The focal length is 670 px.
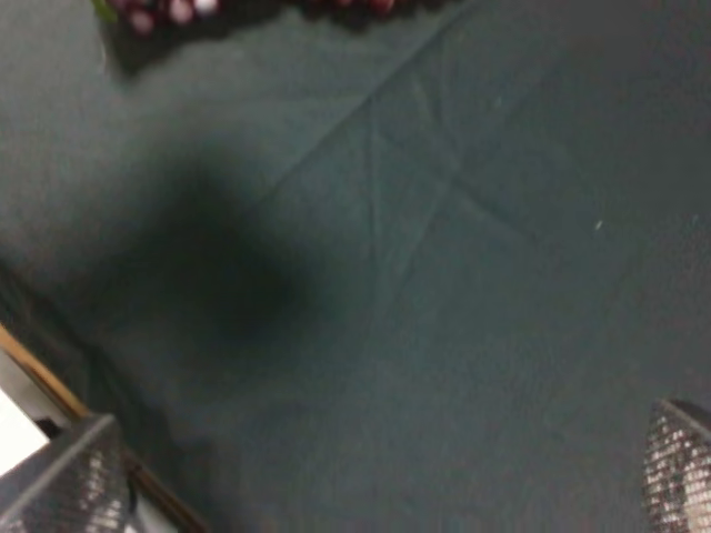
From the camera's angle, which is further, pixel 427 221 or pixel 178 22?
pixel 178 22

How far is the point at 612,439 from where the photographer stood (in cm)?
37.5

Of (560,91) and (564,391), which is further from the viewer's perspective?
(560,91)

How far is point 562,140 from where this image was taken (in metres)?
0.46

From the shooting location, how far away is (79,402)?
1.238ft

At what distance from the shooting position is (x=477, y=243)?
16.71 inches

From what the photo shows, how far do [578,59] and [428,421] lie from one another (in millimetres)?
285

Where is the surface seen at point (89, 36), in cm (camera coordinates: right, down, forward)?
(-18.9, -16.3, 48.1)

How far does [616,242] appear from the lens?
0.43 m

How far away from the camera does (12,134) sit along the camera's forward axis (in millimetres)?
444

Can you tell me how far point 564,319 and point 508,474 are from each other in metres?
0.10

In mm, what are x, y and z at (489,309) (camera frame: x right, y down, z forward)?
(79, 25, 406)

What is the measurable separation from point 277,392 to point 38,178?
0.21 meters

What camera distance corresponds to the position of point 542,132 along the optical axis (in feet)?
1.51

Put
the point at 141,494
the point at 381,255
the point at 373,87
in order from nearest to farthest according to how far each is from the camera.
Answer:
the point at 141,494 → the point at 381,255 → the point at 373,87

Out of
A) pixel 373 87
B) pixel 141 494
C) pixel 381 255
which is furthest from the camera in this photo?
pixel 373 87

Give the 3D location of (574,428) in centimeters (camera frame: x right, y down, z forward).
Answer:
(12.0, 8.9, 37.7)

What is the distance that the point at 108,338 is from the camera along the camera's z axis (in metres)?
0.39

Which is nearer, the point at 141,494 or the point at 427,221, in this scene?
the point at 141,494

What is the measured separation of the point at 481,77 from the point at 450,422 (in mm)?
246

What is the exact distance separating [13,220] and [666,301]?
399 mm

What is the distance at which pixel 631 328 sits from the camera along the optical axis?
0.40 m

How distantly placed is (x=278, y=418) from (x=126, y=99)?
0.792 feet
